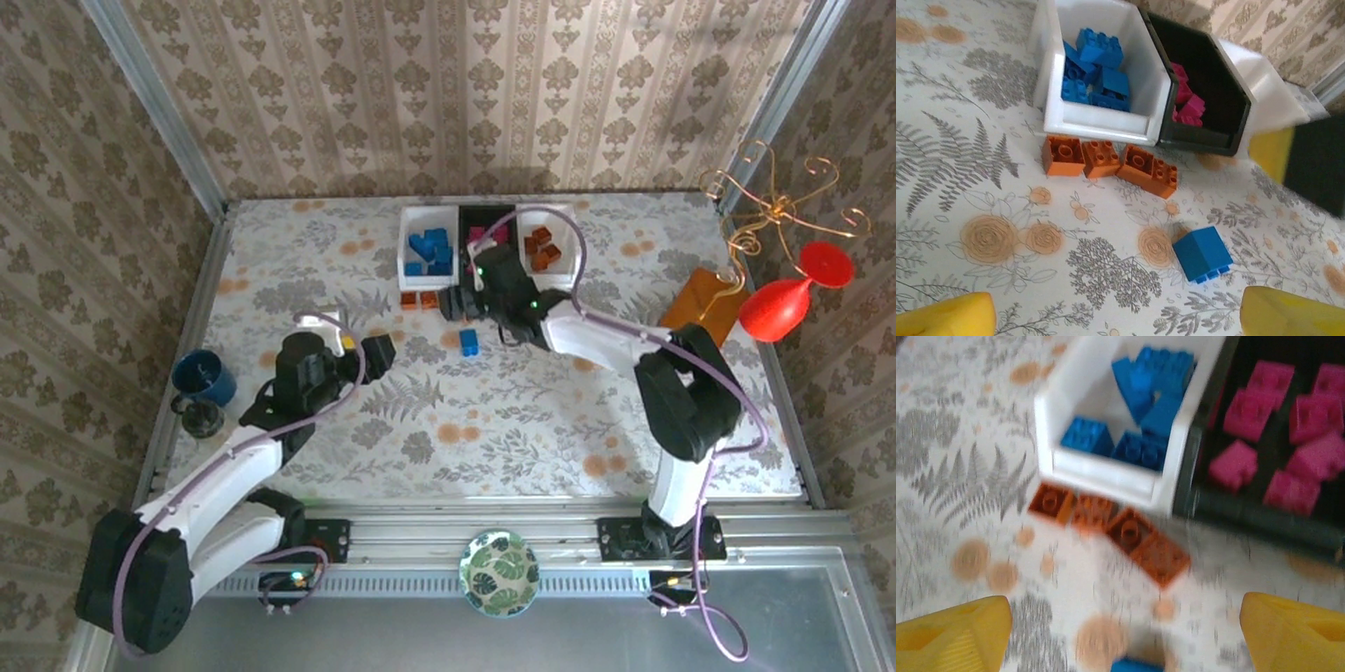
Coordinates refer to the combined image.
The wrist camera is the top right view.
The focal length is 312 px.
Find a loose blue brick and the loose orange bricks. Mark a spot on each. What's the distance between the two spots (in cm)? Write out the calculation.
Loose blue brick: at (1202, 253), depth ≈ 27.2 cm
Loose orange bricks: at (1102, 157), depth ≈ 29.2 cm
Gap across the image ≈ 12.3 cm
Depth gap = 29.2 - 27.2 = 2.0 cm
Distance = sqrt(gap across the image^2 + depth gap^2) = sqrt(12.3^2 + 2.0^2) = 12.5 cm
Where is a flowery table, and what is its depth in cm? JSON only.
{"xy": [949, 183], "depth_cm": 23.9}
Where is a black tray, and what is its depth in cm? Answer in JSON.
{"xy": [1200, 143], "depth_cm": 36.0}
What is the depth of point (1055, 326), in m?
0.216
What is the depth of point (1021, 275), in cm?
22.5
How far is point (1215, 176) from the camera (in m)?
0.393
